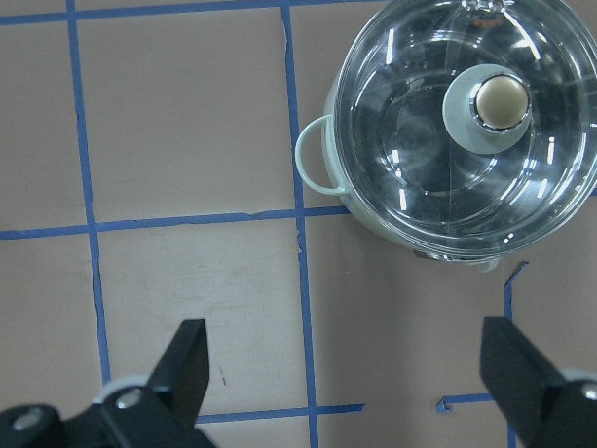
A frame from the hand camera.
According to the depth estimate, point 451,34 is 42.8cm from the camera.
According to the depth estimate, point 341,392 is 54.5cm from the camera.
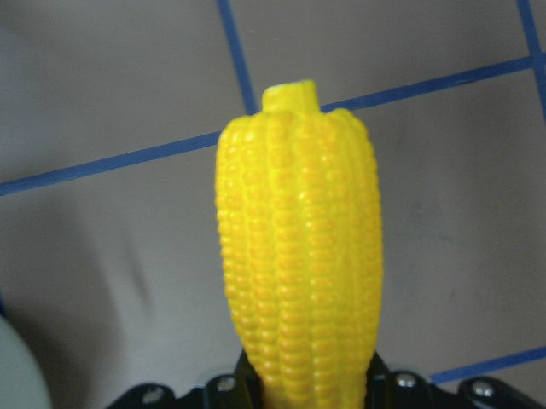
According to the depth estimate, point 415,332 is 32.5cm from the camera.
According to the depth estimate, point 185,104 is 31.6cm from the camera.
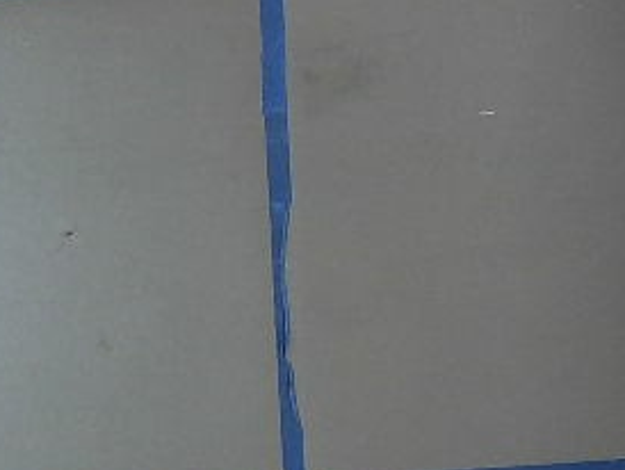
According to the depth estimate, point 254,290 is 47.1cm from the camera.
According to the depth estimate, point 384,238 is 46.8cm from the camera.
